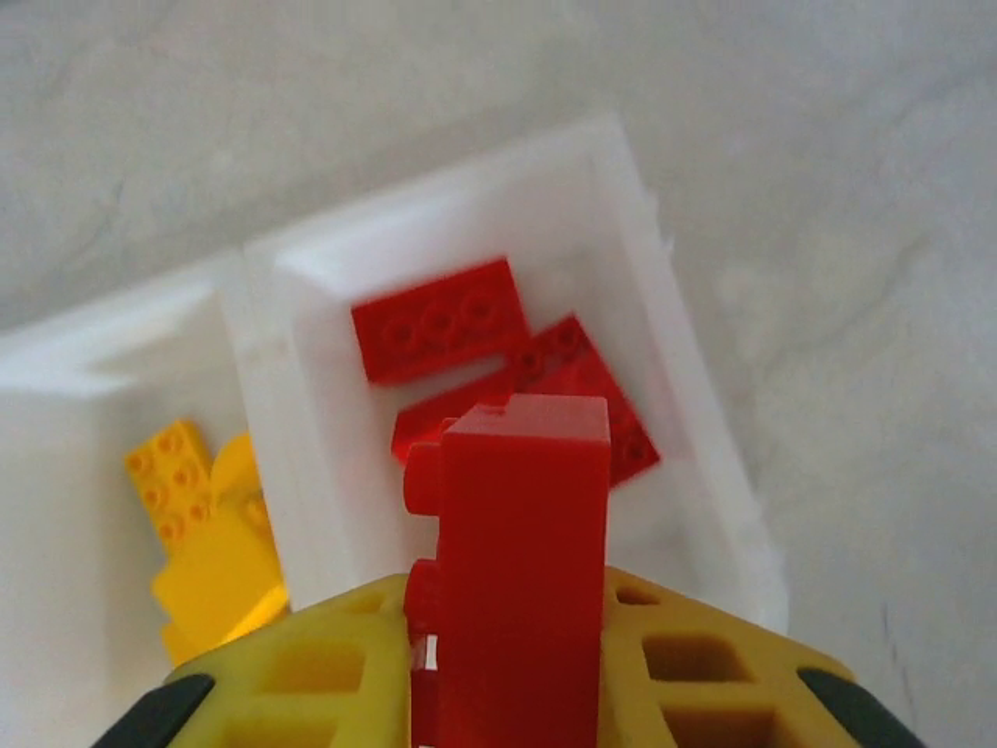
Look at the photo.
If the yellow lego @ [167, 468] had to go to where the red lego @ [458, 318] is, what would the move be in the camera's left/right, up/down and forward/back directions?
right 125mm, up 61mm and back 26mm

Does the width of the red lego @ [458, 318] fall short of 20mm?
no

